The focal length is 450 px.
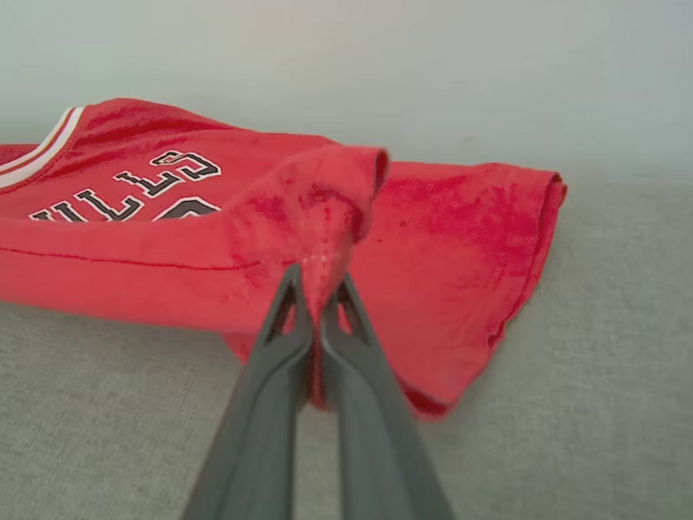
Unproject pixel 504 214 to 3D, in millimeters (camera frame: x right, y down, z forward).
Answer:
(97, -28, 283)

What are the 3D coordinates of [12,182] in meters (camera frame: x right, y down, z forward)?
(-0.286, -0.067, 0.353)

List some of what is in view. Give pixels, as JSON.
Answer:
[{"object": "garment", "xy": [167, 219]}]

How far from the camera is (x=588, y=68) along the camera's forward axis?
397 millimetres

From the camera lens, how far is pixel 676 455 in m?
0.190

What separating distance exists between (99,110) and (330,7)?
0.234 meters

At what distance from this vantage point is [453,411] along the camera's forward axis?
0.203m

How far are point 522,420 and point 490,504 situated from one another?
40 millimetres

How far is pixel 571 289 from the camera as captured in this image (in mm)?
250

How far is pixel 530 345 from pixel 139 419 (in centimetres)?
19.1

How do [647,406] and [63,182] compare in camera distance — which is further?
[63,182]

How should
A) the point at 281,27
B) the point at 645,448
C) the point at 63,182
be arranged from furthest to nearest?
the point at 281,27, the point at 63,182, the point at 645,448

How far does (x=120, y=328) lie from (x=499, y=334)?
20.0cm

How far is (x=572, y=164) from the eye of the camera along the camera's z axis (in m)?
0.466

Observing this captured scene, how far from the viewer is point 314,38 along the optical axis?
0.422 meters

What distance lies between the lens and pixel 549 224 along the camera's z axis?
0.279 metres

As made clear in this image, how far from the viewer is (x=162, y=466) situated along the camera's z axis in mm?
188
